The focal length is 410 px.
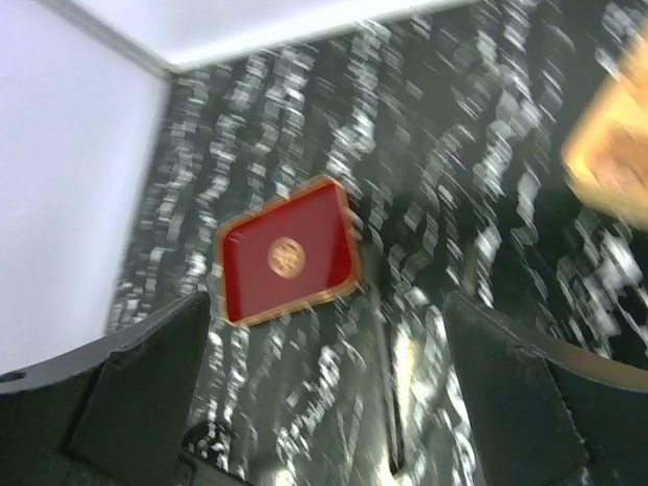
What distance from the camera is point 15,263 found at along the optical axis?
0.76 m

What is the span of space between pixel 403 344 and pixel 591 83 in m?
0.36

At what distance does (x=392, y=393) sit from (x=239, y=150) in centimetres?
48.4

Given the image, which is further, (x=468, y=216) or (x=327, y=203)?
(x=327, y=203)

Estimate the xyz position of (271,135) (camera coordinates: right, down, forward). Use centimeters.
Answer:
(-9.0, -18.2, 70.0)

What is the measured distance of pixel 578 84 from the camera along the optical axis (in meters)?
0.45

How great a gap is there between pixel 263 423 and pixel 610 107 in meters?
0.55

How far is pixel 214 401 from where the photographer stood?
2.059 ft

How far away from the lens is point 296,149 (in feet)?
2.17

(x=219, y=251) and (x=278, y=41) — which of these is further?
(x=278, y=41)

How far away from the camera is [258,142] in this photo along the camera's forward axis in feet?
2.34

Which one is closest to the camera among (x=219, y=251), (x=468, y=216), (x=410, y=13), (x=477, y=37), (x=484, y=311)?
(x=484, y=311)

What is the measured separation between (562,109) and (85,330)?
3.068 feet

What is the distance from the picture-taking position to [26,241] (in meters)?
0.77

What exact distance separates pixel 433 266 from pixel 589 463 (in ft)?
1.43

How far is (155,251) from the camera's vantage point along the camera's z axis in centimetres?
79.6

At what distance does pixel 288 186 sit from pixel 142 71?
53.3 cm

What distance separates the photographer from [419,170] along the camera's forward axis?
533mm

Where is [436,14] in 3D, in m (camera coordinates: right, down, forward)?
(0.159, -0.324, 0.577)

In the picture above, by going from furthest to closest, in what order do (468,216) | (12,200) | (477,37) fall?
(12,200) → (477,37) → (468,216)

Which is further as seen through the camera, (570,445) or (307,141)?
(307,141)

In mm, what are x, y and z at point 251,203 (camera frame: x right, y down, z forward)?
(-121, -65, 686)

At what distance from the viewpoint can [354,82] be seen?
62.8 centimetres
